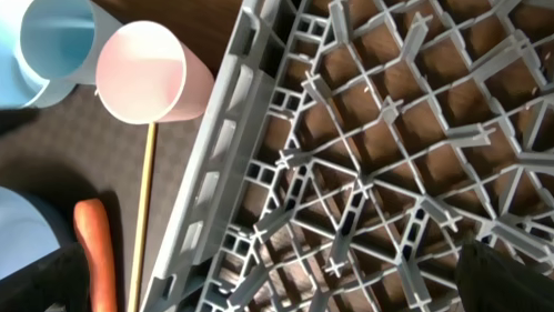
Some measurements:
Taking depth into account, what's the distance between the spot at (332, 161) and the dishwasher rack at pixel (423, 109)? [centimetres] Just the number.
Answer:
8.5
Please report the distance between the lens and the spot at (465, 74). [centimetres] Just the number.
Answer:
28.4
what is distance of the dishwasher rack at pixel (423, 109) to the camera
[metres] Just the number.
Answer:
0.292
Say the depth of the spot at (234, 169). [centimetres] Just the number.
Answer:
29.4
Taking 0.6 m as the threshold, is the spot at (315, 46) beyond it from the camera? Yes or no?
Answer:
no
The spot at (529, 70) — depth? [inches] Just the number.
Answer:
10.7
